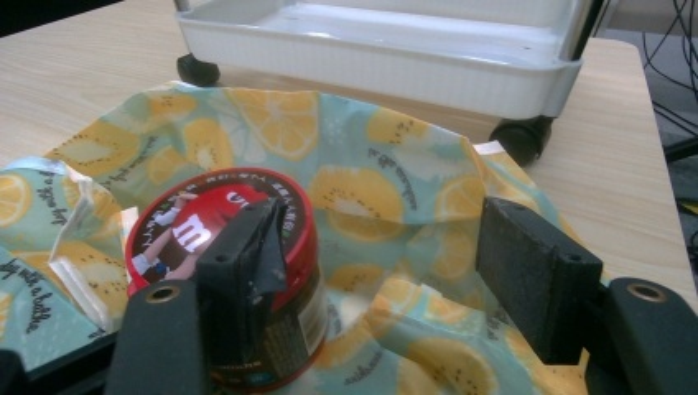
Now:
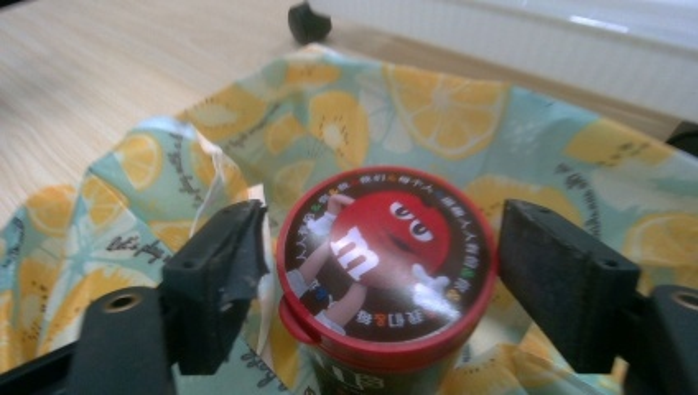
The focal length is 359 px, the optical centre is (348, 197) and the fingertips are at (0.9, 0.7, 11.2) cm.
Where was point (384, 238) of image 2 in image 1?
[218, 218]
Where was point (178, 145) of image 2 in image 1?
[49, 181]
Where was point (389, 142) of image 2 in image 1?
[248, 155]
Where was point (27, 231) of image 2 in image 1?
out of view
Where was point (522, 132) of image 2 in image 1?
[333, 126]
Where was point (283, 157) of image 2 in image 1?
[163, 184]
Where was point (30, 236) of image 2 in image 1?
out of view
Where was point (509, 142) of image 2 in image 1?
[327, 136]
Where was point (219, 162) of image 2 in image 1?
[87, 188]
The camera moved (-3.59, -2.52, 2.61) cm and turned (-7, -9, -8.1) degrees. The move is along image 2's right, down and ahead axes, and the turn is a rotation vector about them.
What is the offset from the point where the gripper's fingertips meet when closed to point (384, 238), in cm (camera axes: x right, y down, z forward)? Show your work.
Match in image 1: (218, 218)
Lens distortion: small
Corrected for the turn = (218, 218) rotated by (7, 9, 8.1) degrees = (280, 160)
Shift in x = 280 − 384 = -104 px
Pixels from centre = 280 − 348 = -68 px
Depth = (focal length × move right − pixels from centre × move ahead) ÷ shift = (359 × (-3.59) − (-68) × 2.61) ÷ (-104) = (-1288.81 − (-177.48)) ÷ (-104) = -1111.33 ÷ (-104) = 10.7 cm
Right of the camera = (x − centre x) × depth ÷ focal length = (384 − 348) × 10.7 ÷ 359 = 1.1 cm
Down from the camera = (y − centre y) × depth ÷ focal length = (238 − 197) × 10.7 ÷ 359 = 1.2 cm
Offset = (right, down, depth) − fingertips = (1.1, 1.2, 10.7) − (0.9, 0.7, 11.2) = (0.2, 0.5, -0.5) cm
Is that point where the fingertips would close? yes
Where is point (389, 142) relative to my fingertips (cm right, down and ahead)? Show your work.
Match in image 1: (248, 155)
Lens distortion: small
Corrected for the turn = (248, 155) rotated by (7, 9, 8.1) degrees = (315, 102)
Shift in x = 315 − 389 = -74 px
Pixels from centre = 315 − 348 = -33 px
Depth = (focal length × move right − pixels from centre × move ahead) ÷ shift = (359 × (-3.59) − (-33) × 2.61) ÷ (-74) = (-1288.81 − (-86.13)) ÷ (-74) = -1202.68 ÷ (-74) = 16.3 cm
Right of the camera = (x − centre x) × depth ÷ focal length = (389 − 348) × 16.3 ÷ 359 = 1.9 cm
Down from the camera = (y − centre y) × depth ÷ focal length = (142 − 197) × 16.3 ÷ 359 = -2.5 cm
Offset = (right, down, depth) − fingertips = (1.9, -2.5, 16.3) − (0.9, 0.7, 11.2) = (1.0, -3.2, 5.1) cm
Is that point where the fingertips would close? no
